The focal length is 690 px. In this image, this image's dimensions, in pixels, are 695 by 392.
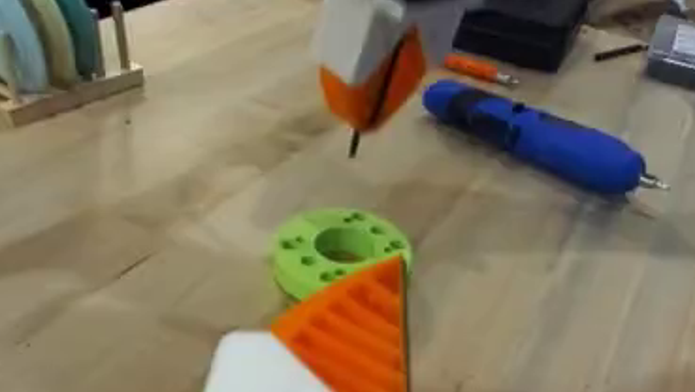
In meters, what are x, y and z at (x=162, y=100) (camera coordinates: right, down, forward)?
(-0.160, -0.082, 0.625)

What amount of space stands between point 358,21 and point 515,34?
0.476 m

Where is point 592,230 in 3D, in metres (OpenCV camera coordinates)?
(0.187, 0.026, 0.509)

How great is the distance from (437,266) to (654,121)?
372 millimetres

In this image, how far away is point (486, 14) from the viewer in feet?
2.578

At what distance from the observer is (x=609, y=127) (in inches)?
26.42

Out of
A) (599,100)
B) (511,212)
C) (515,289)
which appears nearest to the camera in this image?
(515,289)

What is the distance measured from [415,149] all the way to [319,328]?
0.443 m

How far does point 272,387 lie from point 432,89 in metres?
0.517

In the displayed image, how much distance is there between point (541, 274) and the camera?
18.14 inches

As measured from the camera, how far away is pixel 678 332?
0.420 meters

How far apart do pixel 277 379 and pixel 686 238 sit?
0.465 metres

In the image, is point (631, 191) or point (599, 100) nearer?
point (631, 191)

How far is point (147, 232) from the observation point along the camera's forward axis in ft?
1.520

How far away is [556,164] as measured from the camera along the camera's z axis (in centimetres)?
55.9

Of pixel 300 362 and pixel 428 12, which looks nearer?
pixel 300 362

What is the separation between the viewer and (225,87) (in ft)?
2.162

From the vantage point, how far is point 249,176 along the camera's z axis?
53.4 cm

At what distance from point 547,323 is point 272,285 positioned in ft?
0.570

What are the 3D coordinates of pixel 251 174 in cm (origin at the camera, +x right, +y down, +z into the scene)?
(-7.3, -1.6, 53.6)

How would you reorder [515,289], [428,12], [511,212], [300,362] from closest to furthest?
[300,362], [428,12], [515,289], [511,212]

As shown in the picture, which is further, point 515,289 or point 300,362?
point 515,289

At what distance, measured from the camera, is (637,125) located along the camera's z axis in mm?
682
